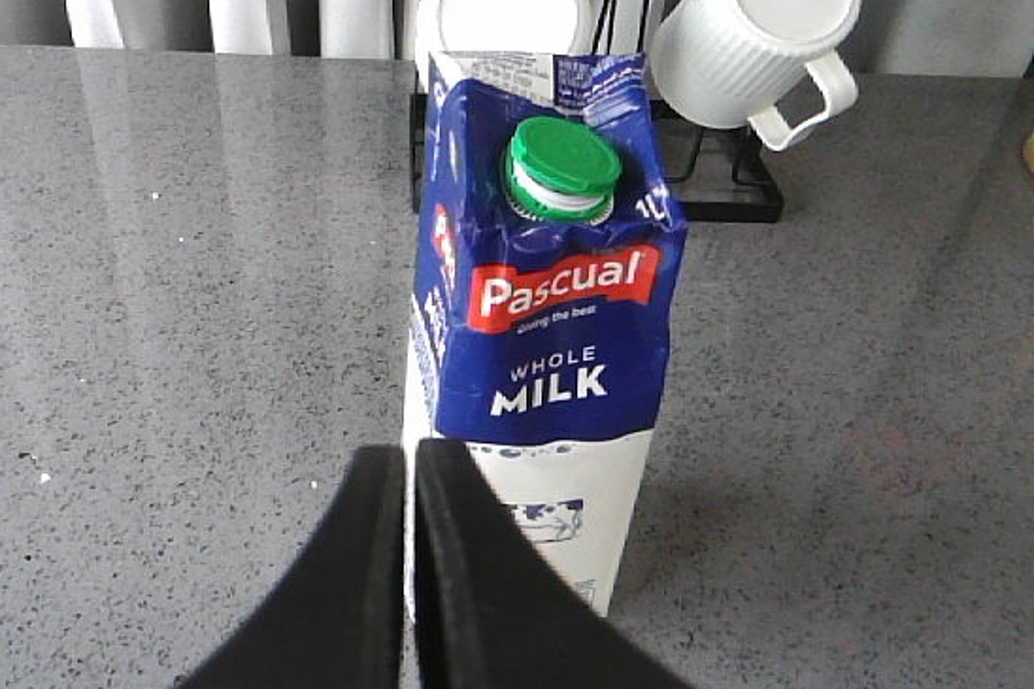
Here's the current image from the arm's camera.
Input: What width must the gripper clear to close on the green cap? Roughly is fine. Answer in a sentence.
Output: In reality, the green cap is 29 mm wide.
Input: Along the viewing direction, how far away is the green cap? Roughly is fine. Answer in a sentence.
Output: The distance between the lens and the green cap is 239 mm.
